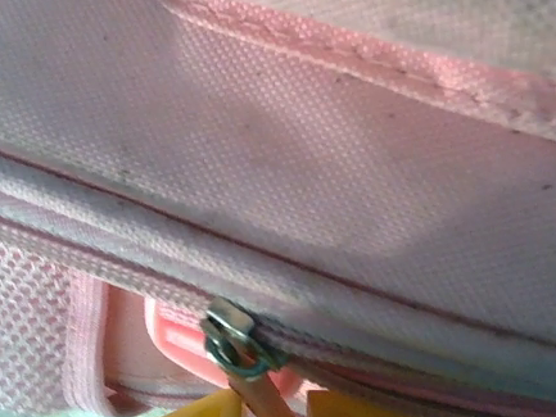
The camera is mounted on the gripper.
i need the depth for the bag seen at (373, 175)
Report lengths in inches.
2.7 inches
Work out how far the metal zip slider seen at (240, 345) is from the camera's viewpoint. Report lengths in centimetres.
7.0 centimetres
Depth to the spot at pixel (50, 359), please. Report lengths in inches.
4.3 inches
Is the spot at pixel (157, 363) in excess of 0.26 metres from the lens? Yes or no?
no
